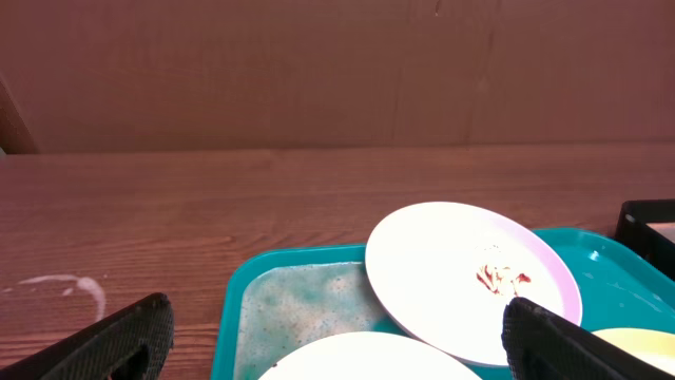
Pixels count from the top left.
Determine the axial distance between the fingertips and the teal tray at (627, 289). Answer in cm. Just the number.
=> 18.4
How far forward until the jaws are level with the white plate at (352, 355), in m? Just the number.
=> 0.073
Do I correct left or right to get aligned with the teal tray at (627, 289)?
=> right
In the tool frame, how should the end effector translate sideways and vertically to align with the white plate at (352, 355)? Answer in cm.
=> right by 0.9, down by 11.1
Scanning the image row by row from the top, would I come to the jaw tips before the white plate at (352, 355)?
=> yes
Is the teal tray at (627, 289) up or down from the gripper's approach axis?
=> down
